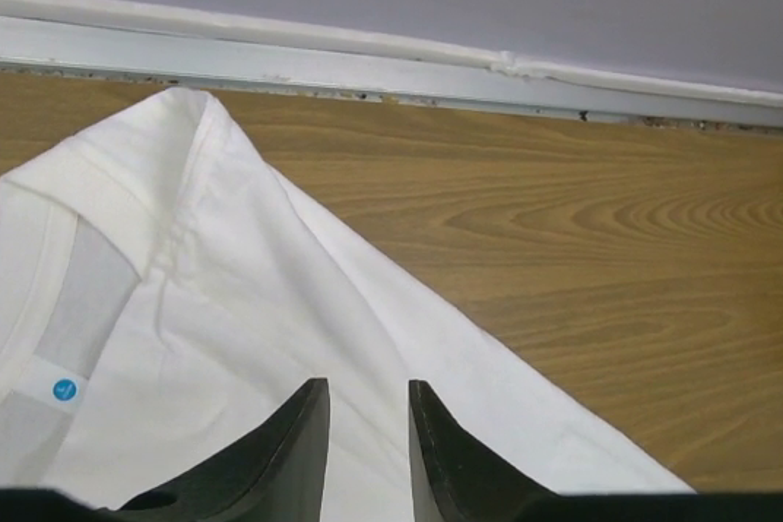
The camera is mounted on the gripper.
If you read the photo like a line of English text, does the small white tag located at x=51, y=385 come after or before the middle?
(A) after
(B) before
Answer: B
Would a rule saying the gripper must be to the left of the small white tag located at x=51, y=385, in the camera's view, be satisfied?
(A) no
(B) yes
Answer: A
